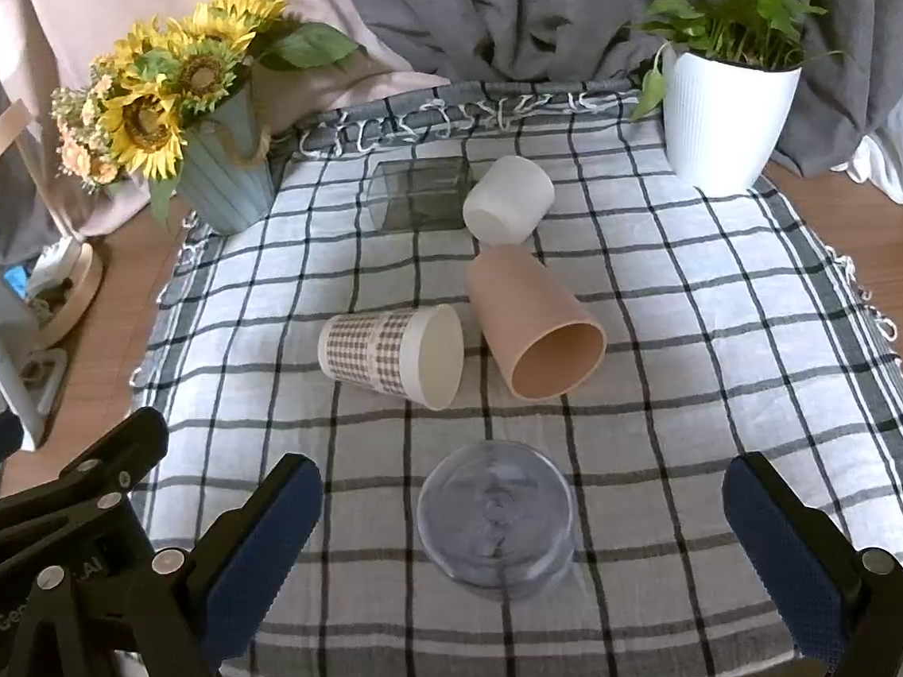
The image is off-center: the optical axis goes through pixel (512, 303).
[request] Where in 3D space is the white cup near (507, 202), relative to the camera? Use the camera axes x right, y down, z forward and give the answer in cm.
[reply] -1.2, -9.7, 40.9
